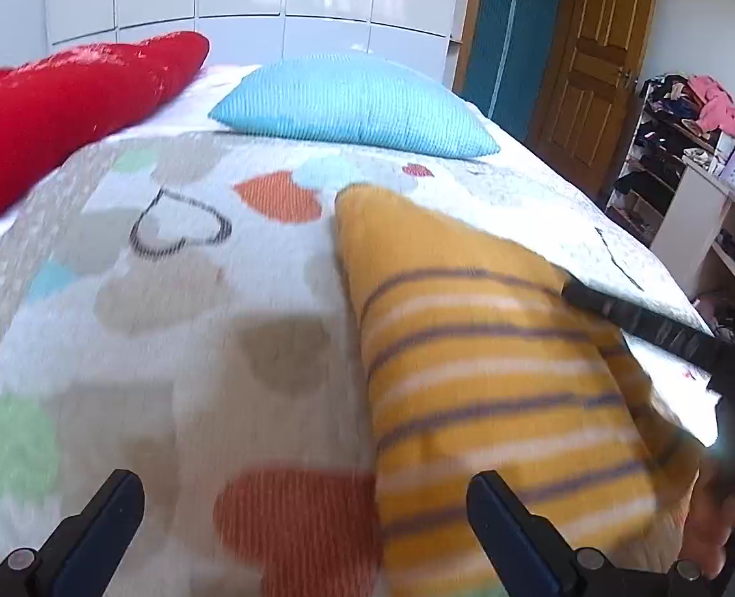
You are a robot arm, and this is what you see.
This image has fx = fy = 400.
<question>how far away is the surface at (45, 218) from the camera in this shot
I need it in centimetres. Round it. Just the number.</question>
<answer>33</answer>
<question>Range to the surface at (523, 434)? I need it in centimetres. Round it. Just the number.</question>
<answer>18</answer>
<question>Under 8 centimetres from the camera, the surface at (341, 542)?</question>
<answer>No</answer>
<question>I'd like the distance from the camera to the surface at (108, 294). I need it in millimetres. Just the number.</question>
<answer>271</answer>
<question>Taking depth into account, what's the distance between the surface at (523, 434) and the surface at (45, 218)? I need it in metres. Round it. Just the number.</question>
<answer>0.48</answer>
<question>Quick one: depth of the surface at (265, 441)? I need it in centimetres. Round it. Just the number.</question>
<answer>20</answer>
